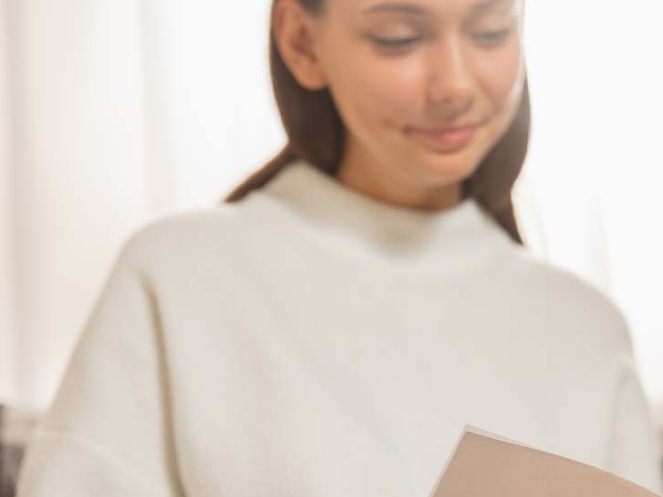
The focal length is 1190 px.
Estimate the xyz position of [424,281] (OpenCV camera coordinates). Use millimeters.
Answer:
(95, 34, 1208)

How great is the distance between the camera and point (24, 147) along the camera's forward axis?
1.83 m

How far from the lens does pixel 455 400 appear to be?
3.74ft

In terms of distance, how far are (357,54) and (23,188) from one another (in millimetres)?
913

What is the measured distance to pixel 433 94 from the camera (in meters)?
1.04

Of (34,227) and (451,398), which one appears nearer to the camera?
(451,398)

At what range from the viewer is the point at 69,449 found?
1.03 meters

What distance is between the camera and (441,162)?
42.4 inches

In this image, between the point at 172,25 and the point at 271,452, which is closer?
the point at 271,452

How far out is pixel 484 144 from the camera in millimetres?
1096

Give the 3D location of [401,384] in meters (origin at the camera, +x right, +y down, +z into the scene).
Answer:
(0.07, 0.13, 1.13)

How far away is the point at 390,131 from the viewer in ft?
3.53

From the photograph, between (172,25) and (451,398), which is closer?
(451,398)

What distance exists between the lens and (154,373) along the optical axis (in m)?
1.09

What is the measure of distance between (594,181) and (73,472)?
41.9 inches

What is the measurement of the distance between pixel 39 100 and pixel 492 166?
84 cm

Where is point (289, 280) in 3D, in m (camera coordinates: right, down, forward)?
(-0.04, 0.03, 1.17)

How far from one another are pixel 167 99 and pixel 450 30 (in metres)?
0.88

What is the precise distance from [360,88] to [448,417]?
12.6 inches

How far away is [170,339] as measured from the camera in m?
1.09

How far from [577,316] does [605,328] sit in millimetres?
37
